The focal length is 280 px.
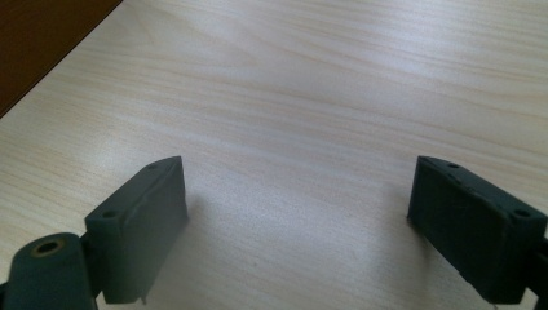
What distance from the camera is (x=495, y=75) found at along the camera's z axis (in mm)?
140

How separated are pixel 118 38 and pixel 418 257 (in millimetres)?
175

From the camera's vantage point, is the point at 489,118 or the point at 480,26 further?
the point at 480,26

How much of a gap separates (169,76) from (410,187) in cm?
12.0

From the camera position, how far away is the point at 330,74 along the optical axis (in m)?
0.139

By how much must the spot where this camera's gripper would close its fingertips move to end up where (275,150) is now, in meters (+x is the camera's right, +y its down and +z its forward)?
(-0.008, -0.008, 0.007)

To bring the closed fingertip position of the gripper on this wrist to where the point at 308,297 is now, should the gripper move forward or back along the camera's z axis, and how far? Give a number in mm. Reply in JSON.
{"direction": "back", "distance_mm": 21}

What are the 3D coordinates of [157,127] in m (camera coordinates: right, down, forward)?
(-0.051, -0.012, 0.124)

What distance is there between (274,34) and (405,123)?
8.2cm

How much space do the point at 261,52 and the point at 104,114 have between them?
0.081 m

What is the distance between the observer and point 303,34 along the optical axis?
15.3 cm

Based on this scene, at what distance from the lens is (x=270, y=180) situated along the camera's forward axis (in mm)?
113

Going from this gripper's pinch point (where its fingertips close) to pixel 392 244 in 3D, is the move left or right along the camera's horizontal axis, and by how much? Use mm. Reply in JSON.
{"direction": "right", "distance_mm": 34}

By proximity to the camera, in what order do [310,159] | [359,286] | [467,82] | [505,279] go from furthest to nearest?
1. [467,82]
2. [310,159]
3. [359,286]
4. [505,279]

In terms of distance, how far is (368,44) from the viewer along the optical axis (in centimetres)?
15.0

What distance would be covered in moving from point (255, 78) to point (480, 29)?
13.0 centimetres

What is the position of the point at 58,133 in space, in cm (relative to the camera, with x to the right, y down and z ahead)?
(-9.3, -0.9, 12.1)

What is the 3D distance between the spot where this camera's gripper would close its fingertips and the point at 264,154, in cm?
1.5

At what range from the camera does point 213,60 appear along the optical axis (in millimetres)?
143

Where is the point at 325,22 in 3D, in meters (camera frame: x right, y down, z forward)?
(0.029, -0.074, 0.157)

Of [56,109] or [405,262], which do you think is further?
[56,109]

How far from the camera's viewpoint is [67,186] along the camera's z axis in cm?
11.0

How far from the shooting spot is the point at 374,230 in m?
0.103

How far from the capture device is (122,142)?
0.120 meters

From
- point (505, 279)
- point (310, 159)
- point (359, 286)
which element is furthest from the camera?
point (310, 159)

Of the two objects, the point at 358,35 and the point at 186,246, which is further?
the point at 358,35

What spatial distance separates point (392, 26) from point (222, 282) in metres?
0.155
